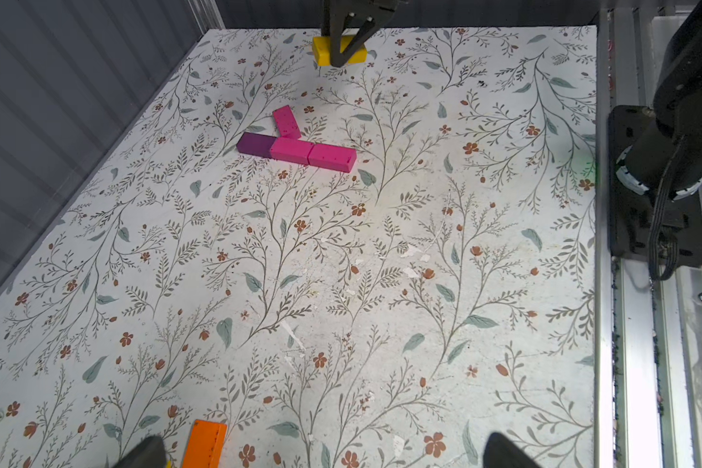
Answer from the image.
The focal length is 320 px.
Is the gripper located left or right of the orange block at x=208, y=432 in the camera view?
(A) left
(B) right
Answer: (B) right
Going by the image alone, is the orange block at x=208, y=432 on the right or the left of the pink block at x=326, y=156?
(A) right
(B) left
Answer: (B) left
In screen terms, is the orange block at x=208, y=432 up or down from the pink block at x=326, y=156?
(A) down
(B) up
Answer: (A) down
